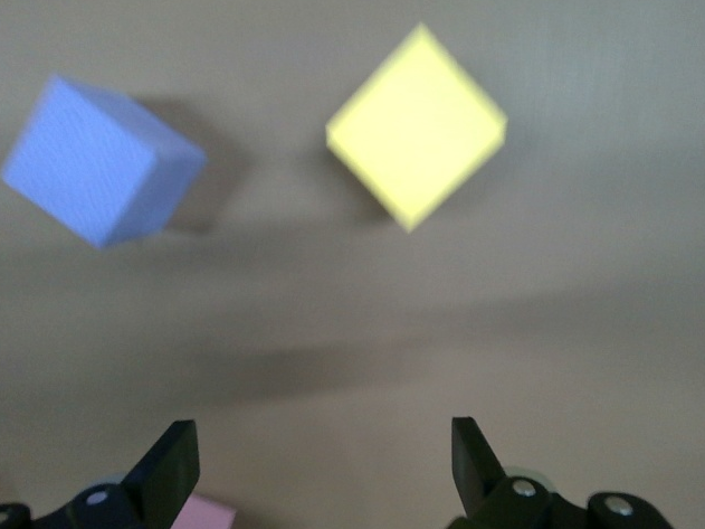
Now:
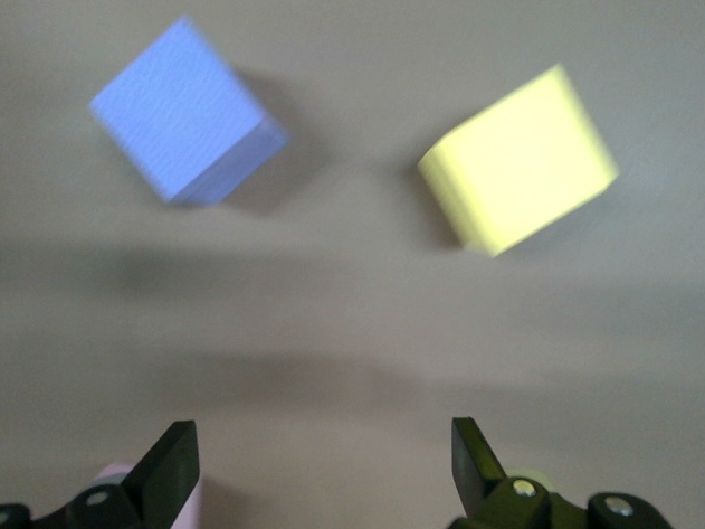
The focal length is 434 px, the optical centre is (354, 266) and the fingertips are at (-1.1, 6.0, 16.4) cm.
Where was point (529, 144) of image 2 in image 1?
[414, 112]
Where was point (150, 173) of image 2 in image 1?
[73, 228]
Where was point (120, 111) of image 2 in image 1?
[28, 178]
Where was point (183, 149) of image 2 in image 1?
[95, 199]
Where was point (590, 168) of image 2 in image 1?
[478, 119]
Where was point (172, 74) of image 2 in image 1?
[63, 132]
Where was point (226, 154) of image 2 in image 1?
[136, 193]
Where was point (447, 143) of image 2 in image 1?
[338, 134]
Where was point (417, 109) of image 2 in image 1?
[319, 91]
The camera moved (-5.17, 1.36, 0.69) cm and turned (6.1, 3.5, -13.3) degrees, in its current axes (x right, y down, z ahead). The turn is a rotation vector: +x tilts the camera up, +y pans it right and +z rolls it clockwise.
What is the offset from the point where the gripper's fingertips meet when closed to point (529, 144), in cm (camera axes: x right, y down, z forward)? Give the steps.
Match in image 1: (414, 112)
Lens distortion: small
Corrected for the turn = (414, 112) rotated by (-6.1, -3.5, 13.3) degrees = (413, 177)
Shift in x = 413 − 529 = -116 px
Pixels from centre = 413 − 354 = 59 px
Depth = (focal length × move right − pixels from centre × move ahead) / shift = (434 × (-5.17) − 59 × 0.69) / (-116) = (-2243.78 − 40.71) / (-116) = -2284.49 / (-116) = 19.7 cm
Right of the camera = (x − centre x) × depth / focal length = (529 − 354) × 19.7 / 434 = 7.9 cm
Down from the camera = (y − centre y) × depth / focal length = (144 − 266) × 19.7 / 434 = -5.5 cm
Offset = (right, down, depth) − fingertips = (7.9, -5.5, 19.7) − (-1.1, 6.0, 16.4) = (9.0, -11.5, 3.3) cm
Between the fingers? no
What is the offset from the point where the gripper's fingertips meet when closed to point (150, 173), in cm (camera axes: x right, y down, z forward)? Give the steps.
Match in image 1: (73, 228)
Lens distortion: small
Corrected for the turn = (73, 228) rotated by (-6.1, -3.5, 13.3) degrees = (49, 205)
Shift in x = 49 − 150 = -101 px
Pixels from centre = 49 − 354 = -305 px
Depth = (focal length × move right − pixels from centre × move ahead) / shift = (434 × (-5.17) − (-305) × 0.69) / (-101) = (-2243.78 − (-210.45)) / (-101) = -2033.33 / (-101) = 20.1 cm
Right of the camera ≈ -9.6 cm
Down from the camera ≈ -4.3 cm
Offset = (right, down, depth) − fingertips = (-9.6, -4.3, 20.1) − (-1.1, 6.0, 16.4) = (-8.5, -10.3, 3.7) cm
Between the fingers? no
